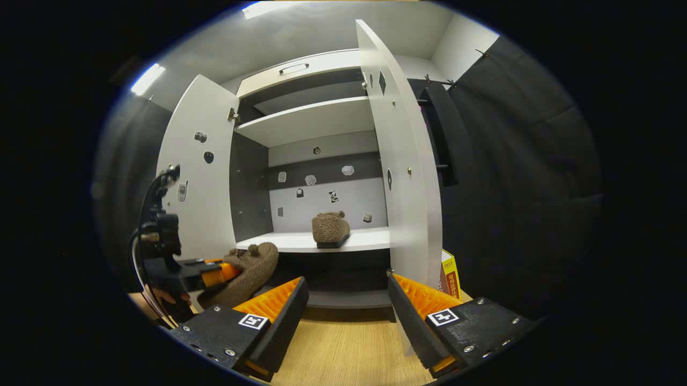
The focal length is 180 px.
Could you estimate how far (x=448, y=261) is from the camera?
0.386 m

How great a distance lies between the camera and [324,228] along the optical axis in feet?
1.182

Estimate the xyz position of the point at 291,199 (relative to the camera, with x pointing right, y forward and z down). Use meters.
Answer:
(-0.226, 0.710, 0.010)

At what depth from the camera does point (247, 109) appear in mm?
496

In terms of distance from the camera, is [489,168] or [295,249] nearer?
[295,249]

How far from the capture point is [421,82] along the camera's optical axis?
2.424 feet

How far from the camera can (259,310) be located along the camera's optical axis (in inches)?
3.11

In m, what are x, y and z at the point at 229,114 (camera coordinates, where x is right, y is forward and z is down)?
(-0.378, 0.406, -0.308)

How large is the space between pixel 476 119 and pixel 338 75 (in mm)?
740

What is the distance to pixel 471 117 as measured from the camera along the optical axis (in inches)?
25.02

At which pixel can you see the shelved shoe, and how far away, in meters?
(330, 229), 0.362 meters

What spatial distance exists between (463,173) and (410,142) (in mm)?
747

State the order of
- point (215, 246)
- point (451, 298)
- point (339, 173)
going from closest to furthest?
point (451, 298) → point (215, 246) → point (339, 173)

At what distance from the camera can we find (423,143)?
131 millimetres

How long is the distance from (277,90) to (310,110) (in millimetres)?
195

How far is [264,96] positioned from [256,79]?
0.100 metres

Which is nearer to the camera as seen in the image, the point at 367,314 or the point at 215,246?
the point at 215,246

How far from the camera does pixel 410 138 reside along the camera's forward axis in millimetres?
143

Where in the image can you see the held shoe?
(244, 273)

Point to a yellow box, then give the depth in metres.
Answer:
(450, 273), 0.378 metres
